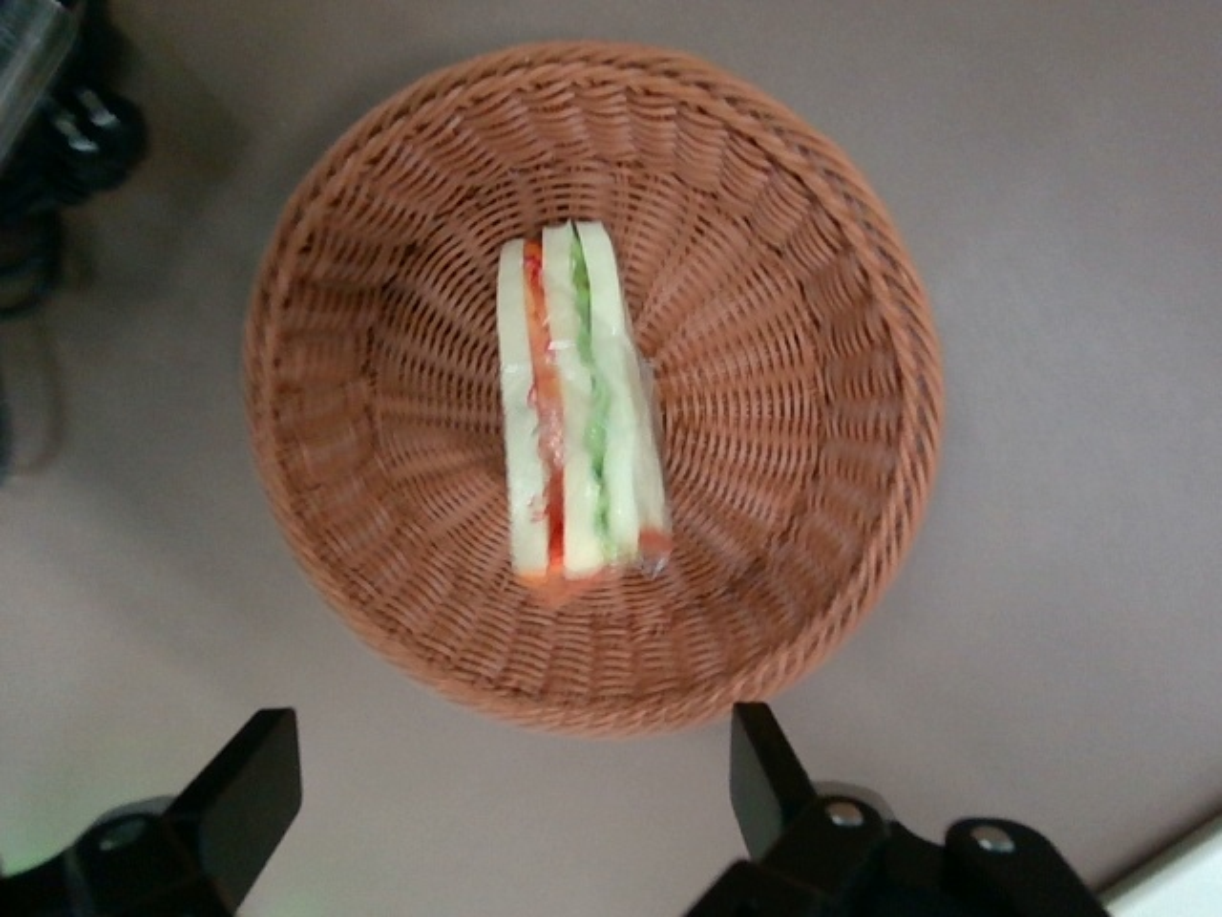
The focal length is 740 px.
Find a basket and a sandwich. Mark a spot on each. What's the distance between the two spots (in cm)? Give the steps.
Basket: at (802, 249), depth ~ 29.9 cm
Sandwich: at (571, 413), depth ~ 26.2 cm
Difference across the image ~ 11.5 cm
Depth difference = 29.9 - 26.2 = 3.7 cm
Total distance = sqrt(difference across the image**2 + depth difference**2) = sqrt(11.5**2 + 3.7**2) = 12.1 cm
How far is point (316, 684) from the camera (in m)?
0.431
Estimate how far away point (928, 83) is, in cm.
30.4
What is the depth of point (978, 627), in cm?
36.9
